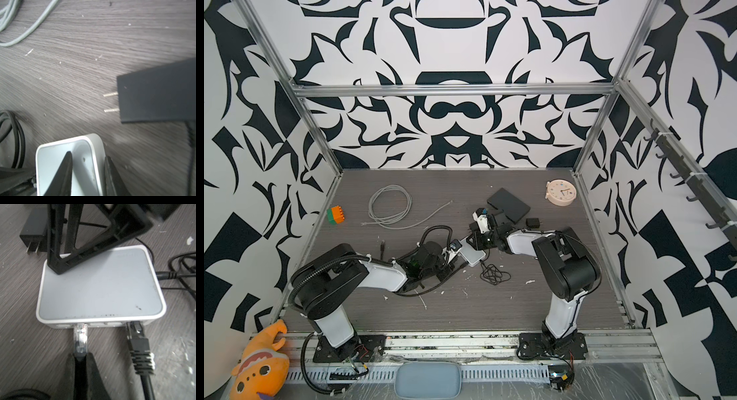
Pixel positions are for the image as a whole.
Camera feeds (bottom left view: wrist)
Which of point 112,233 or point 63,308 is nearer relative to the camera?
point 112,233

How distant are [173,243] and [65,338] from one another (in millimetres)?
164

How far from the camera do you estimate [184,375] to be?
0.102 meters

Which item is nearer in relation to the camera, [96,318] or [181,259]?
[96,318]

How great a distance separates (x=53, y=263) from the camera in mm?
99

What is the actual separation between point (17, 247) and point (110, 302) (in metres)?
0.158

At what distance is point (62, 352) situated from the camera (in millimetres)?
101

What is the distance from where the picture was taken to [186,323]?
116 mm

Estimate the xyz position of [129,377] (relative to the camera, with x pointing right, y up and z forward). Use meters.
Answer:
(0.024, -0.058, 0.098)

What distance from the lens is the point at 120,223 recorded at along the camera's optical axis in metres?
0.064

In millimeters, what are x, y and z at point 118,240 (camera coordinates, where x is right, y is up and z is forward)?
(12, 37, 71)

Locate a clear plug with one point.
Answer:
(80, 334)

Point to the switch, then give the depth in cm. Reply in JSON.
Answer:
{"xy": [100, 289], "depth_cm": 10.2}

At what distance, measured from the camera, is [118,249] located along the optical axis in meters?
0.116

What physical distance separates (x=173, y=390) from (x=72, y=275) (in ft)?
0.393

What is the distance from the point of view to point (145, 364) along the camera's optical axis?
88 mm

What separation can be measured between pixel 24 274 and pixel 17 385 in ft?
0.370

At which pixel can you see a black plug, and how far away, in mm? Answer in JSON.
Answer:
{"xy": [137, 339], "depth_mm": 94}

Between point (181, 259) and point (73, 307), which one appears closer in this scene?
point (73, 307)

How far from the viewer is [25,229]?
0.120m
